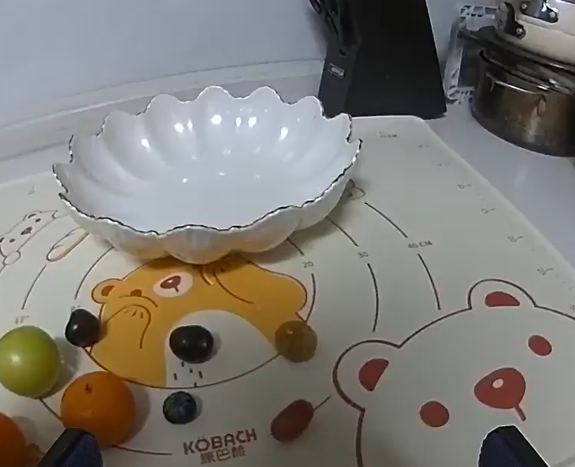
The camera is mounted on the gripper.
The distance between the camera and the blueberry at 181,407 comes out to twenty-six centimetres.
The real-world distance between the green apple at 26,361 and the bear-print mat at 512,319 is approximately thirty-six centimetres.
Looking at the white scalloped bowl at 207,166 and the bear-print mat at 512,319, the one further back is the white scalloped bowl.
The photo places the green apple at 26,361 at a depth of twenty-six centimetres.
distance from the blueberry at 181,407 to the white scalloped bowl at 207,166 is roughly thirty-one centimetres
